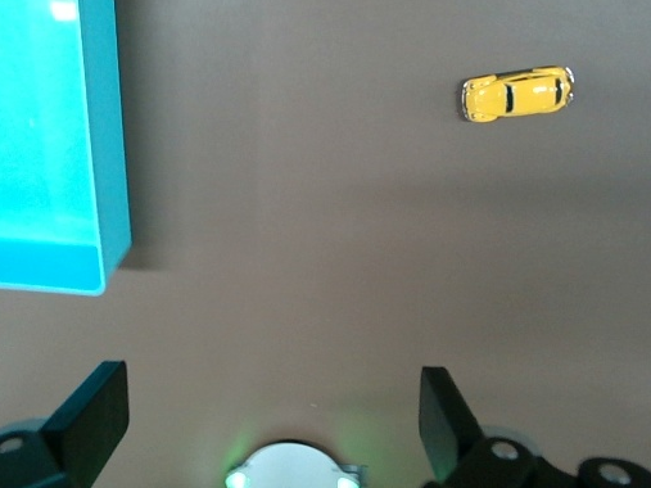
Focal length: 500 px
If the yellow beetle car were slid straight up to the top edge of the photo, would it still be in the right half?
[A] no
[B] yes
B
One statement says the yellow beetle car is right of the image centre; another says it is left. Which should be rejected, the first or the second?
[A] the second
[B] the first
A
